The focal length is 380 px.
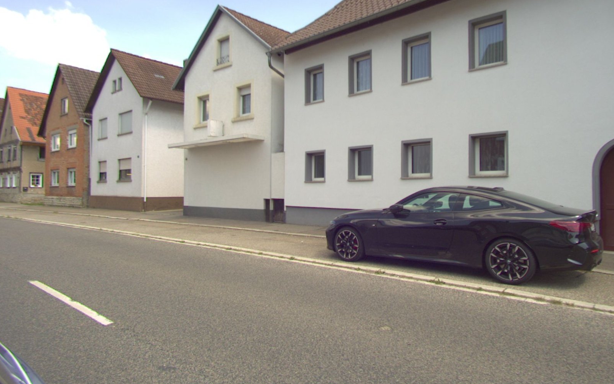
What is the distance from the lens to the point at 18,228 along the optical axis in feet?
52.3

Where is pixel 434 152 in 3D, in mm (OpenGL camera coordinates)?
(3332, 1007, -9841)

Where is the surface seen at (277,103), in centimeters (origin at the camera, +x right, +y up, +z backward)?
(-111, 329, -1464)

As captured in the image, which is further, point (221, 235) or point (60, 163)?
point (60, 163)

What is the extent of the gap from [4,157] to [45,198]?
49.8ft

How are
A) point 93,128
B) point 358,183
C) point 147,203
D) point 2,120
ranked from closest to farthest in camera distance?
point 358,183 → point 147,203 → point 93,128 → point 2,120

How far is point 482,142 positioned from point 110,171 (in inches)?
886

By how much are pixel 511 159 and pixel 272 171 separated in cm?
829

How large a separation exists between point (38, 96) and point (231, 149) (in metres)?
38.5

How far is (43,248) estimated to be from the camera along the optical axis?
10.1 metres

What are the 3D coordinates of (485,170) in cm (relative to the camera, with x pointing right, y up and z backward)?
(461, 54, -965)

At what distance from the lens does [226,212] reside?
16021 mm

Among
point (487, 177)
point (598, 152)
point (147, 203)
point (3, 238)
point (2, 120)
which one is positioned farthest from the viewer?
point (2, 120)

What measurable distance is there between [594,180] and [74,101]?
102 feet

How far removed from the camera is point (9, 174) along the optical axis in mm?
40669

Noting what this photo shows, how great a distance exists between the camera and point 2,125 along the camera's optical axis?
42.9 meters

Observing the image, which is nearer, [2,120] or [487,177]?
[487,177]

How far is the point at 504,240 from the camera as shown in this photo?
17.6ft

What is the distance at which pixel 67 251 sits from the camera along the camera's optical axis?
945 cm

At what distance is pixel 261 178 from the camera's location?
14688 mm

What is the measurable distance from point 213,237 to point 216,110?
709 cm

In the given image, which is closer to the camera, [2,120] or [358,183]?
[358,183]

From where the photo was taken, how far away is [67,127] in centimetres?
2945
